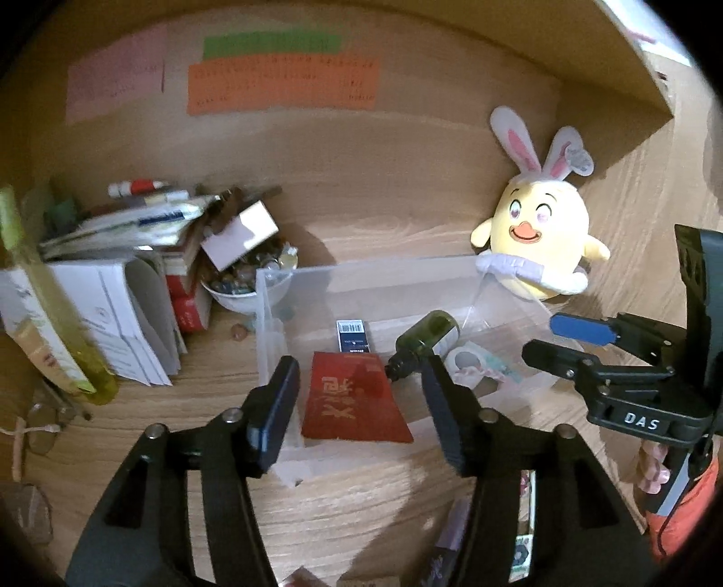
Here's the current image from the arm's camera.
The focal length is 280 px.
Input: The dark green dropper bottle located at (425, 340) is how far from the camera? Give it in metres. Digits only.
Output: 0.230
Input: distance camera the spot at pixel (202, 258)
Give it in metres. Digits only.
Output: 0.246
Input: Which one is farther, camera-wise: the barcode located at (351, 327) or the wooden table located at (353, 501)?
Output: barcode
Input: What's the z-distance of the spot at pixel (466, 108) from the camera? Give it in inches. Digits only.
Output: 11.3
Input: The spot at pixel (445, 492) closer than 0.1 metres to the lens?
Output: No
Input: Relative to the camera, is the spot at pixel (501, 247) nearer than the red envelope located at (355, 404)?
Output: No
